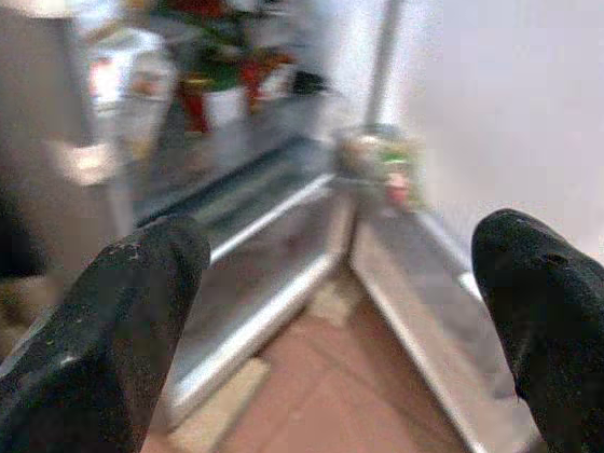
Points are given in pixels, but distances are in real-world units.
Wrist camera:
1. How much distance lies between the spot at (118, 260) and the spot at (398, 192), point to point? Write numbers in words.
Sixty-three centimetres
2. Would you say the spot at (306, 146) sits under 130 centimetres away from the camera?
Yep
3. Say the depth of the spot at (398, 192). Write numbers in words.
Sixty-eight centimetres
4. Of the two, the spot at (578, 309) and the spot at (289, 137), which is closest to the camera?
The spot at (578, 309)
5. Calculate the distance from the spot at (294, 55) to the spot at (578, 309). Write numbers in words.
Seventy-eight centimetres
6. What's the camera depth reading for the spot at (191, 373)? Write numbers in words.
Seventy-six centimetres
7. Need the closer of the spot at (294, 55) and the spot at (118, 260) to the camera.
The spot at (118, 260)
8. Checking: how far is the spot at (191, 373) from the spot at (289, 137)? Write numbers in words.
Forty-seven centimetres
